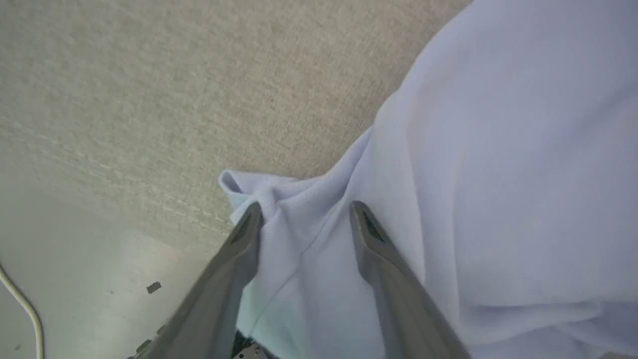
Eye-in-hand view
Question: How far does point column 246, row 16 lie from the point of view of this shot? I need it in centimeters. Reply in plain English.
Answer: Roughly 11.6cm from the viewpoint.

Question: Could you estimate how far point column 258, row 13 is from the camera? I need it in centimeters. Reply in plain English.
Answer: 12.0cm.

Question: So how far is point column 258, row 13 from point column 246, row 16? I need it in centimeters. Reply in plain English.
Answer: My estimate is 0.7cm.

